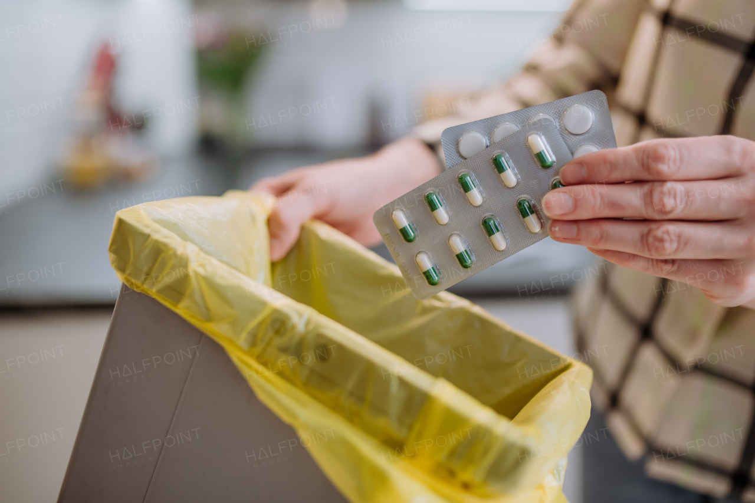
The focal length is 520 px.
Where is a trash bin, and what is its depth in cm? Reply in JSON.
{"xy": [358, 357], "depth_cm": 23.8}
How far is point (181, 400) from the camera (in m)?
0.276
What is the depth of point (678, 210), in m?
0.271
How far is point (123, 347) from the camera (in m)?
0.280
